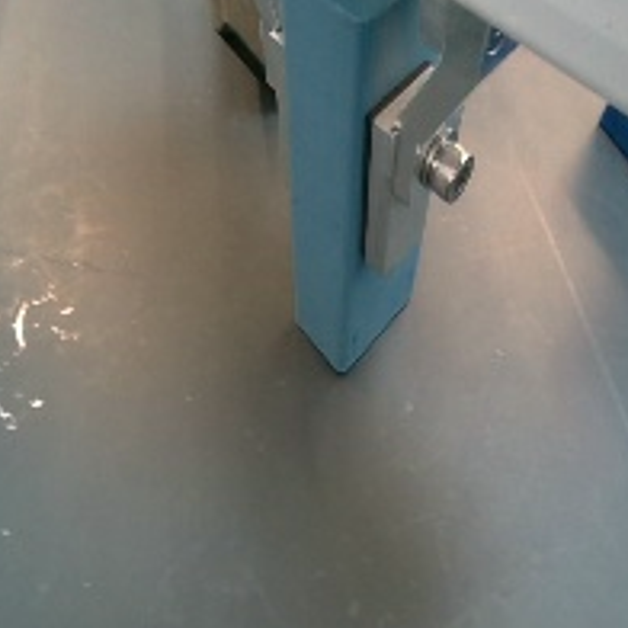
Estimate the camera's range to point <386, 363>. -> 180 mm
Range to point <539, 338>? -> 186 mm
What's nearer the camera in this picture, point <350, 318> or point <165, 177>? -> point <350, 318>
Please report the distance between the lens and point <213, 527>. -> 155 mm
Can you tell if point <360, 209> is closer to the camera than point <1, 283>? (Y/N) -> Y
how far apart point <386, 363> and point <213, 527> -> 72 mm
